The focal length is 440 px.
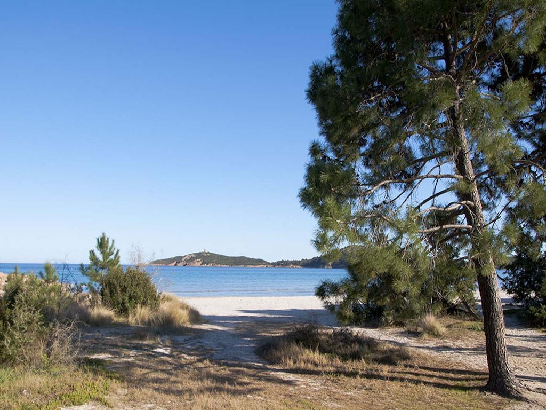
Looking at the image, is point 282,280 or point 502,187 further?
point 282,280

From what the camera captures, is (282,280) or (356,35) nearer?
(356,35)

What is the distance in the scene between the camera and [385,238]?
6.51m

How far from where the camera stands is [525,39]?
633 cm

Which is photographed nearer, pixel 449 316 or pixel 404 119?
pixel 404 119

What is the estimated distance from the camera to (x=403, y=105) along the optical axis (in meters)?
8.00

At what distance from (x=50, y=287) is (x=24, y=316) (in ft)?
10.5

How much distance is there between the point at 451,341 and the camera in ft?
38.4

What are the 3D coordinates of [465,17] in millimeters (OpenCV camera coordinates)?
(3000, -2908, 6871)

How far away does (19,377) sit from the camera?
6473 millimetres

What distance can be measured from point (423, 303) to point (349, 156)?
2.71 meters

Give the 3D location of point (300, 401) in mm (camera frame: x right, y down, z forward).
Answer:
(394, 2820, 6336)

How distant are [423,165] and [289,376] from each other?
4.44 metres

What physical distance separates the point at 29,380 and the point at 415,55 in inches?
293

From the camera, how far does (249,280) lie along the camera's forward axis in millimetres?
62875

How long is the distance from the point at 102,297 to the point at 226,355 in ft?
21.6

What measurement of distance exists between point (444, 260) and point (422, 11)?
376cm

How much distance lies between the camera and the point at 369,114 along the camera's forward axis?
727cm

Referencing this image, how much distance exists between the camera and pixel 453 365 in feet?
29.8

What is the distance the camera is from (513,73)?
8.09m

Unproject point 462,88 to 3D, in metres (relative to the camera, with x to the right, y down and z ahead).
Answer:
(3.05, -1.88, 7.13)

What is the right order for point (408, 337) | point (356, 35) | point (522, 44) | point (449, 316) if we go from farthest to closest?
point (449, 316), point (408, 337), point (356, 35), point (522, 44)

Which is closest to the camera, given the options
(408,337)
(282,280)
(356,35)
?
(356,35)
